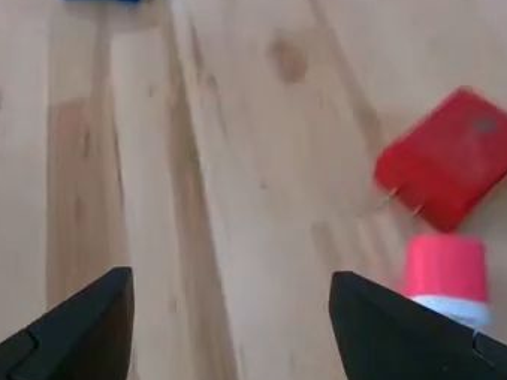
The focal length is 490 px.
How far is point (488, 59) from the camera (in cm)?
27.0
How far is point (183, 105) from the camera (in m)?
0.288
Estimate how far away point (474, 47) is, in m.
0.276
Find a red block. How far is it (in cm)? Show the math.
Location: (443, 165)
Opposite edges: (405, 204), (499, 110)
Size in the image = sqrt((499 - 405)^2 + (204 - 110)^2) = 133 px
True size ≈ 6.0 cm
Depth = focal length * true size / size in the image = 490 * 6.0 / 133 = 22.1 cm
